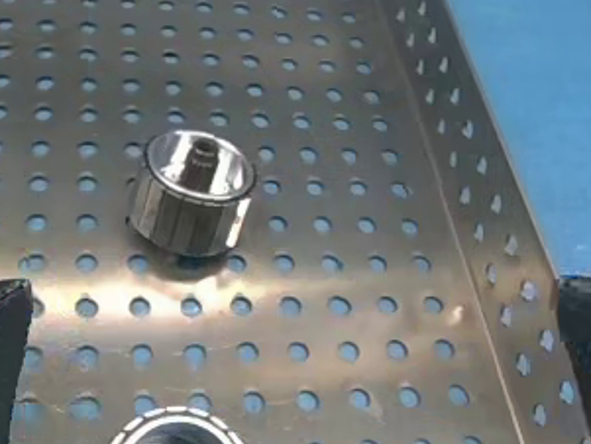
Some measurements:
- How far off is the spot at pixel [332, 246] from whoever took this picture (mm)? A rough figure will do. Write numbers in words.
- Two hundred fifty-eight millimetres.
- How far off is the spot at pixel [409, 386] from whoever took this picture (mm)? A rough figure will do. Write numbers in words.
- Two hundred thirty-four millimetres.
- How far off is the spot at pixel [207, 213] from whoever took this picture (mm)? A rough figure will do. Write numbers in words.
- Two hundred twenty-two millimetres.
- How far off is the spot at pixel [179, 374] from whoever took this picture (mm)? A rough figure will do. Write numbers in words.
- Two hundred seventeen millimetres.
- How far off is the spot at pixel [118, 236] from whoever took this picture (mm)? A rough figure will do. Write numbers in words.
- Two hundred forty millimetres.
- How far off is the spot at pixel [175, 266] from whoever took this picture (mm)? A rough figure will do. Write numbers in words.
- Two hundred thirty-nine millimetres.
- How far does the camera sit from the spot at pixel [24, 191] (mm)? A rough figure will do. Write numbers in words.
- Two hundred forty millimetres.
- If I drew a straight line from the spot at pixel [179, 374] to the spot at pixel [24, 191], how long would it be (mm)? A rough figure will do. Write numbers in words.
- Seventy-nine millimetres.
